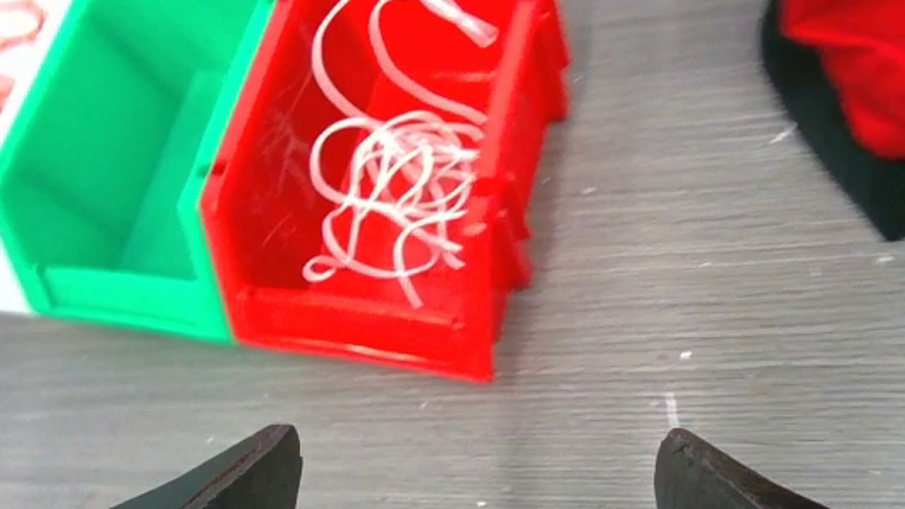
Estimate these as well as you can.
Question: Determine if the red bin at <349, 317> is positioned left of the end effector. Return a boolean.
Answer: true

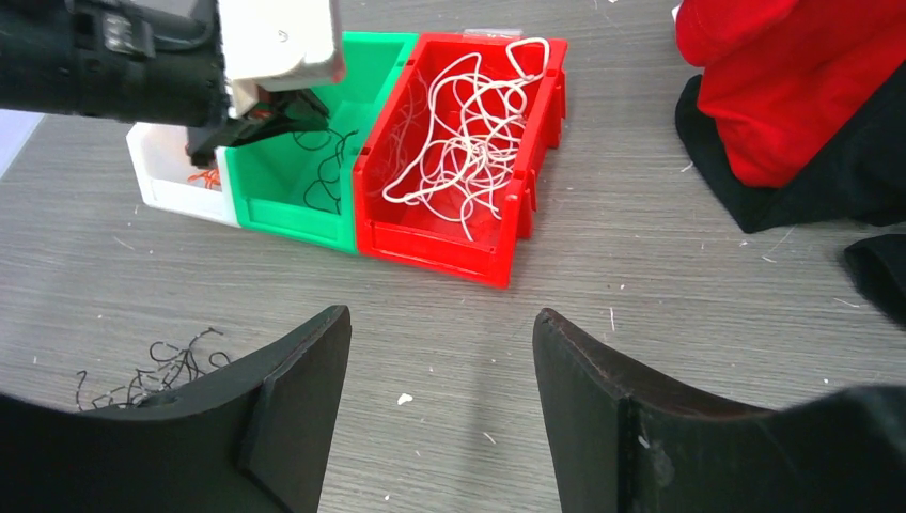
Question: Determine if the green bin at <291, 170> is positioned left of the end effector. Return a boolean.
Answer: true

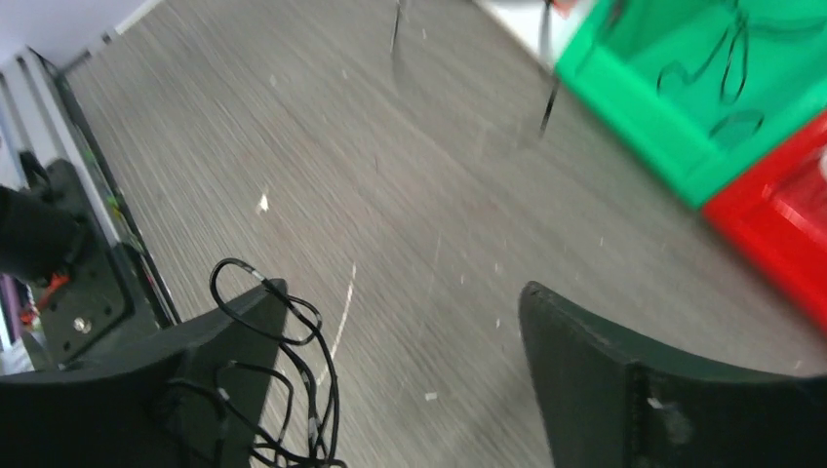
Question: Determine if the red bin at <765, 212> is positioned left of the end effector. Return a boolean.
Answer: false

